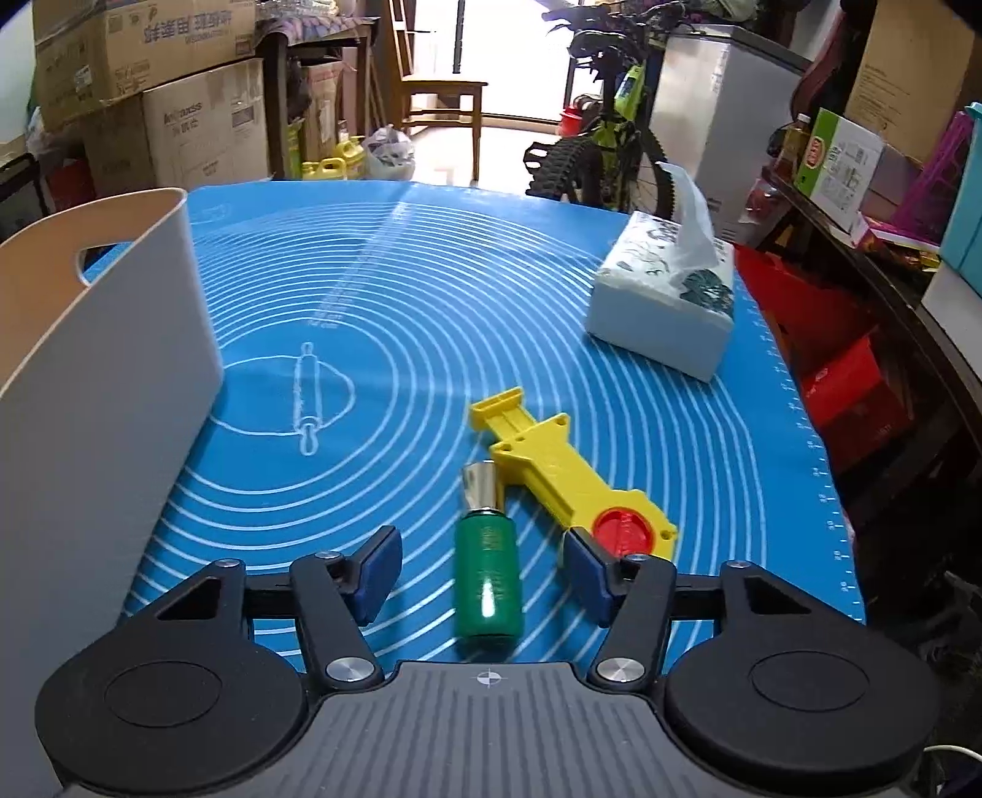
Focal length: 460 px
The tissue box located at x=669, y=314 is where the green bottle has to end up. Which way does it move, left or right?
right
Toward the bicycle: does the red disc go closer to the camera or farther from the camera?
farther
relative to the camera, is the tissue box located at x=669, y=314 farther or closer than the bicycle?
closer
Is the green bottle under 2in across? (Y/N)
Y
Is the tissue box located at x=669, y=314 at a larger or smaller distance from the camera than the green bottle? Say farther or closer.
farther
The tissue box located at x=669, y=314 remains still. In the picture, must the bicycle travel down or up to get to it?
down
For reaching the green bottle, does the tissue box located at x=669, y=314 go up or down in the picture?
down
